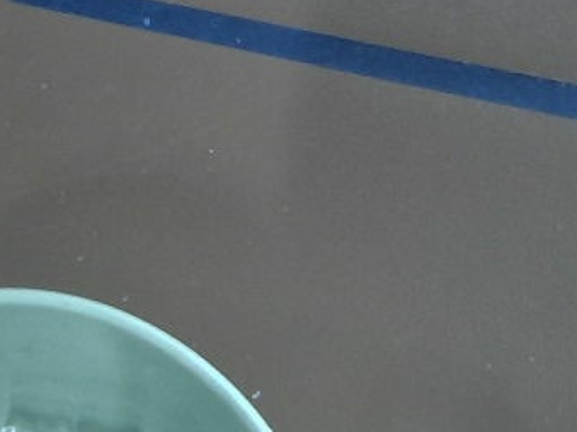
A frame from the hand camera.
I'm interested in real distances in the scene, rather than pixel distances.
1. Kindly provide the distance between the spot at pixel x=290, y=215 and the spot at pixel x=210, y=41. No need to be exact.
About 6 cm
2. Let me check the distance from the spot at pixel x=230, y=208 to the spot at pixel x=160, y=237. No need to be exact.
About 2 cm
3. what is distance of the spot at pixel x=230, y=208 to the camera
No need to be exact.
About 24 cm
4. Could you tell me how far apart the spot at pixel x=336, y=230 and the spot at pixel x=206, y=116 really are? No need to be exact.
About 5 cm
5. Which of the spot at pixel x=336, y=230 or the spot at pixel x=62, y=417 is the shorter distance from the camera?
The spot at pixel x=62, y=417
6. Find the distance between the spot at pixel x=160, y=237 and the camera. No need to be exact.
About 24 cm
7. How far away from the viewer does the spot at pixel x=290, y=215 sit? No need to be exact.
About 24 cm
